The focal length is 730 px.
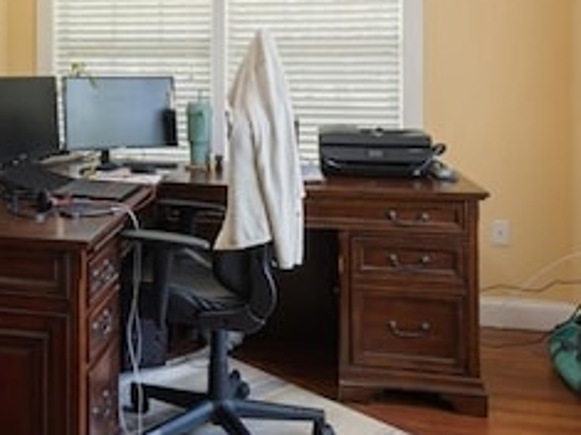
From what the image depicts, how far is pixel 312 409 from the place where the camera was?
268 cm

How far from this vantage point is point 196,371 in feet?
10.0

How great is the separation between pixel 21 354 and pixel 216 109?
1986 millimetres

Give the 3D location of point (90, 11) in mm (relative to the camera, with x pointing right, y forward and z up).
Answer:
(-1007, 3534, 1044)

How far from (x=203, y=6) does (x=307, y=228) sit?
129cm

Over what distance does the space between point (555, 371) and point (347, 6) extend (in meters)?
1.76

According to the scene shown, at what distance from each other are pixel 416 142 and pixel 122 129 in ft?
3.88

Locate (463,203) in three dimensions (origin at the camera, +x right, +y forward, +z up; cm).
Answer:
(59, 292, 7)

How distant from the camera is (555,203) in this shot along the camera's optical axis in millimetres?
3749

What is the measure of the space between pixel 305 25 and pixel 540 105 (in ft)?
3.59

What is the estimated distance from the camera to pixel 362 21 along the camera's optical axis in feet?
11.8

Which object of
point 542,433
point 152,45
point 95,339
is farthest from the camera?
point 152,45

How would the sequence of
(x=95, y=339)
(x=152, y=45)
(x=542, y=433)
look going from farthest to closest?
(x=152, y=45)
(x=542, y=433)
(x=95, y=339)

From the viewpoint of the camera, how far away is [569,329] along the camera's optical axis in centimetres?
340

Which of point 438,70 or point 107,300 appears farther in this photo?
point 438,70

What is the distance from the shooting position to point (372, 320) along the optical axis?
2.99 metres

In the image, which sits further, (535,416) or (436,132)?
(436,132)

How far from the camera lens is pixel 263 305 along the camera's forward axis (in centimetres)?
229

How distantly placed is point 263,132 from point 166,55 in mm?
1672

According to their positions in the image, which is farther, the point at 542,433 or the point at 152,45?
the point at 152,45

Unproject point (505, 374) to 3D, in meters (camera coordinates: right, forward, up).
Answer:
(0.80, 3.38, -0.59)

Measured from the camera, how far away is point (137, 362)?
268 cm

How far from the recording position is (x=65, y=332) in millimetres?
1827
